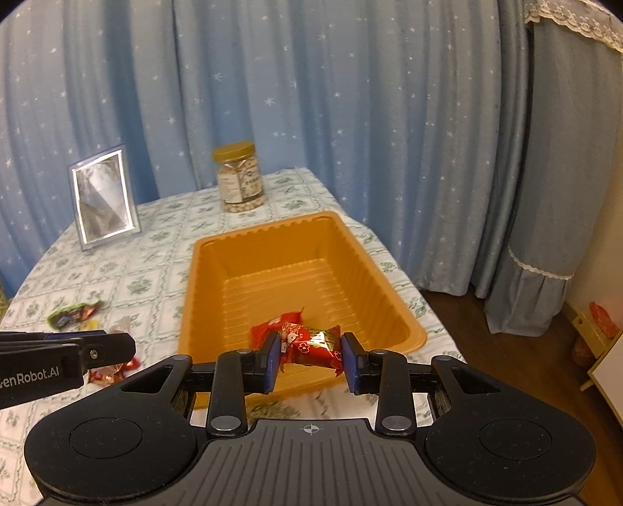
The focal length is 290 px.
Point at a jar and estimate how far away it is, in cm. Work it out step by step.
Pixel: (238, 176)
Opposite edges: (217, 181), (260, 172)
Size in pixels = √((260 − 217)² + (181 − 172)²) = 44 px
True size ≈ 9.4 cm
Distance from the camera = focal length × true size ÷ size in pixels = 290 × 9.4 ÷ 44 = 62.0 cm
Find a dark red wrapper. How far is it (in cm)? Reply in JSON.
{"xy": [310, 346], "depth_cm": 13.3}
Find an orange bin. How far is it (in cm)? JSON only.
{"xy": [254, 274], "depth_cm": 43.1}
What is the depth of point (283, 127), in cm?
77.9
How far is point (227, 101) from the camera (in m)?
0.745
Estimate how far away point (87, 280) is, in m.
0.458
